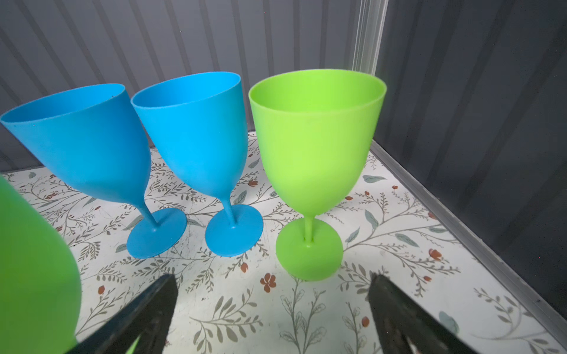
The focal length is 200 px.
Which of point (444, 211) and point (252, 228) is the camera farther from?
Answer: point (444, 211)
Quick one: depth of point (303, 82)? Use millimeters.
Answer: 161
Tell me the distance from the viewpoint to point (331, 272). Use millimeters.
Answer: 201
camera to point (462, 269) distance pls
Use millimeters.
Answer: 192
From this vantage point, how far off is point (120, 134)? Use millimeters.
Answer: 168
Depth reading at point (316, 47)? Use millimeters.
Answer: 418
